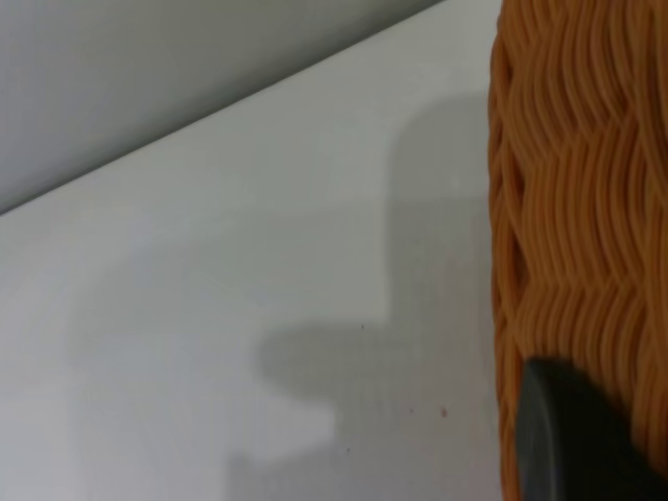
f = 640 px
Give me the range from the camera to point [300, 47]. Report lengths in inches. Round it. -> roughly 13 in
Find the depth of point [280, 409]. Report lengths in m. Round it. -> roughly 0.29 m
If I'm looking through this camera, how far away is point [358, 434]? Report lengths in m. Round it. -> roughly 0.28 m
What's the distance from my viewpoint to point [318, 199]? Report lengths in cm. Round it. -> roughly 31 cm
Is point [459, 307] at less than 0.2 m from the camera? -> nope
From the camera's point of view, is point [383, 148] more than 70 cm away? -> nope
